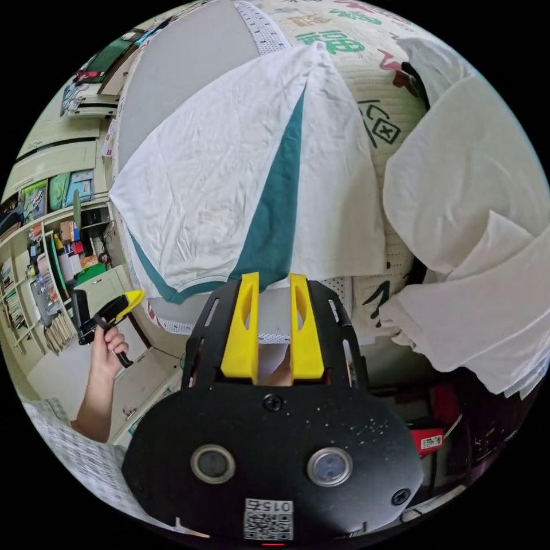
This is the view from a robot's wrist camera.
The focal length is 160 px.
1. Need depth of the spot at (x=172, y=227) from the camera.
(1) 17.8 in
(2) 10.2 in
(2) 10.2 in
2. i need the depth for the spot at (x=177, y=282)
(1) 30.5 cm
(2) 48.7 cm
(1) 30.5 cm
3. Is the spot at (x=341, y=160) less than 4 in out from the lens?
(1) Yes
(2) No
(2) No
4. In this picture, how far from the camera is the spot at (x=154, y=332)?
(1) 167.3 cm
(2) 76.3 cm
(1) 167.3 cm
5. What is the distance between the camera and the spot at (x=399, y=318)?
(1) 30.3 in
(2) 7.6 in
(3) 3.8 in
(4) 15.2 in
(2) 7.6 in
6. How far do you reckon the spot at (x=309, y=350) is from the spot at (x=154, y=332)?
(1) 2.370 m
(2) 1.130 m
(1) 2.370 m
